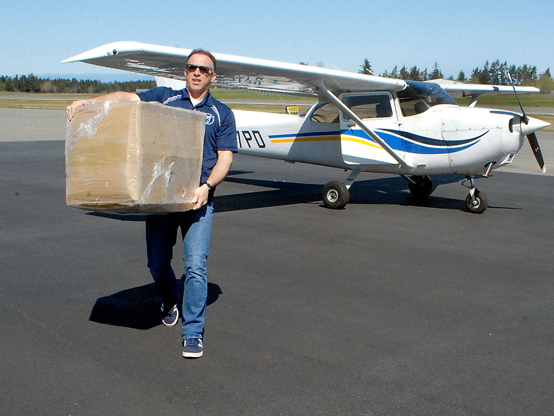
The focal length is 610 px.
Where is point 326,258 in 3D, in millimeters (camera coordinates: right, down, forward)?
(536, 536, 6511)

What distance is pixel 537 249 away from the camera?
6993 millimetres

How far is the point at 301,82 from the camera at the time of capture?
9782 mm

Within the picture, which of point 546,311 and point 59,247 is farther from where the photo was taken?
point 59,247

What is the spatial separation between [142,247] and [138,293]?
166 cm

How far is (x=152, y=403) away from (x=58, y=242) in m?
4.14

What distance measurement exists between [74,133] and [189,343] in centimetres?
151

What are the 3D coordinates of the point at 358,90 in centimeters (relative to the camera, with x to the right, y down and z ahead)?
(136, -195, 1008)

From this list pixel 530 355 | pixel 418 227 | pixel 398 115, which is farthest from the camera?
pixel 398 115

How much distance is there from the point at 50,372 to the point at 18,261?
2837 millimetres

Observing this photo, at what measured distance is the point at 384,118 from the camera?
9.84m

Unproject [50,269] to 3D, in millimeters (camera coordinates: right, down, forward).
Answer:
(-2169, 590, 5891)

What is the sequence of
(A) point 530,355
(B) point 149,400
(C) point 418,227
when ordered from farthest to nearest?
(C) point 418,227, (A) point 530,355, (B) point 149,400

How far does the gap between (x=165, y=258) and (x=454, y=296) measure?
2551 mm

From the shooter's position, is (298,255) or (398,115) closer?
(298,255)

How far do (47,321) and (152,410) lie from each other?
5.44 feet

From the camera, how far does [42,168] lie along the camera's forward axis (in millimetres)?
13785

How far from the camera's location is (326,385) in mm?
3536

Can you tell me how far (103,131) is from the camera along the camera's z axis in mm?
3726

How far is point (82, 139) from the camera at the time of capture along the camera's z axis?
3.80 m

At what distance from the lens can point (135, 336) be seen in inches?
168

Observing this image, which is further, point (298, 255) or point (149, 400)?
point (298, 255)

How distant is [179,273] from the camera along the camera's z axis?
5.86 metres
